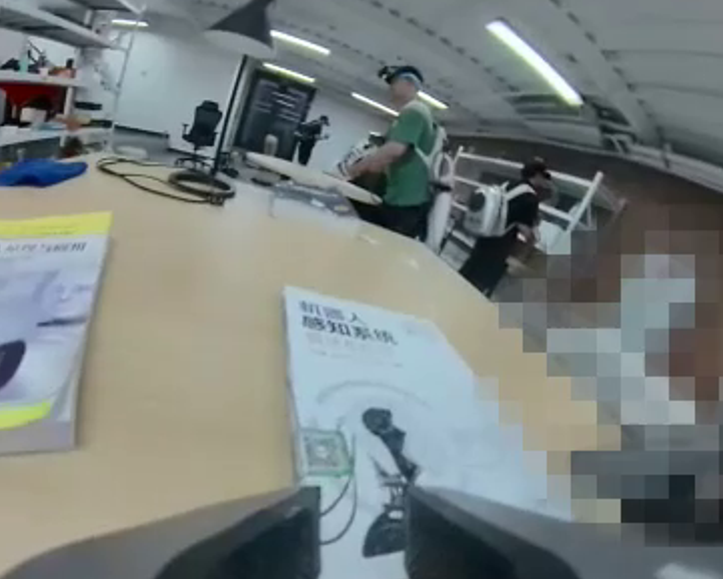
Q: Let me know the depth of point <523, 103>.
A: 3520 mm
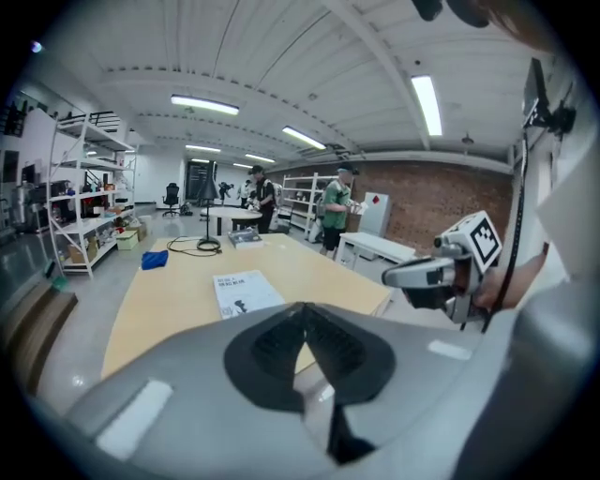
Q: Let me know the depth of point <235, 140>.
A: 3957 mm
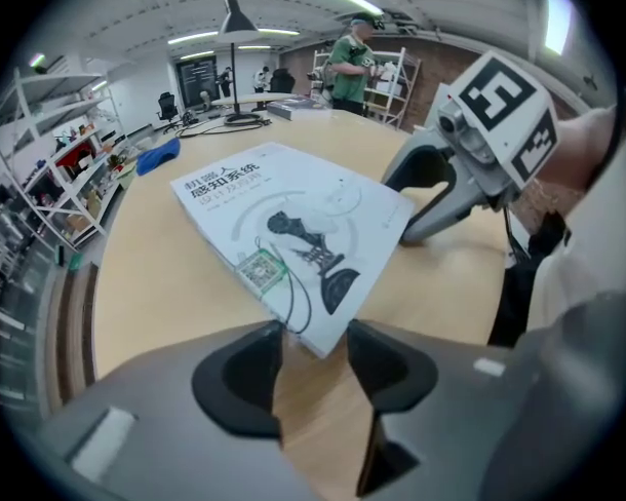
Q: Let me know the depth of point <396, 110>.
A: 2340 mm
